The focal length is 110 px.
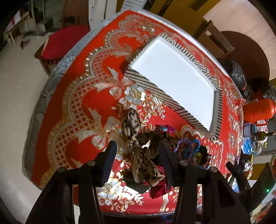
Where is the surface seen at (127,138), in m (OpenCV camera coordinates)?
(-0.020, 0.044, 0.199)

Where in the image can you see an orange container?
[258,110]

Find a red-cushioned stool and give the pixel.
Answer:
[58,45]

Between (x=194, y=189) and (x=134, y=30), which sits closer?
(x=194, y=189)

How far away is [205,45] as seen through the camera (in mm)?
666

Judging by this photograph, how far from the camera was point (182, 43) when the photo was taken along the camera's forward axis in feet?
1.18

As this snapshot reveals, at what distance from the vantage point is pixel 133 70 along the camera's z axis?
19.5 centimetres

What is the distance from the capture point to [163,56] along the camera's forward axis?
28.4 centimetres

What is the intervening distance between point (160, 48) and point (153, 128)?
10.09 inches

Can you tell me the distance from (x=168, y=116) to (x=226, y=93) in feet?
1.53

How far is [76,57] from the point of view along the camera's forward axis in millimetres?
193

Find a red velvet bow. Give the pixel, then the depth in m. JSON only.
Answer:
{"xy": [158, 188], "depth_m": 0.185}

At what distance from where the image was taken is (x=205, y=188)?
2.05 inches

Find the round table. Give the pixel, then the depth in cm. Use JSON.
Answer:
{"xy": [57, 72], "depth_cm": 17.3}

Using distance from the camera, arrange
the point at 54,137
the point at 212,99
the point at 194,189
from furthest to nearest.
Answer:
the point at 212,99 > the point at 54,137 > the point at 194,189

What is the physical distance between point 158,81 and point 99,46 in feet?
0.60

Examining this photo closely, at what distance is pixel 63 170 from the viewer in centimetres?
6.0

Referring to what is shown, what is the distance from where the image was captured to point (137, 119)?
177 millimetres

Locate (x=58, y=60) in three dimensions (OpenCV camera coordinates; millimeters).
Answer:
(-212, -147, 194)

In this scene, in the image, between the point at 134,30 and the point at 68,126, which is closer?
the point at 68,126

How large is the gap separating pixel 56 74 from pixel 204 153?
1.426ft
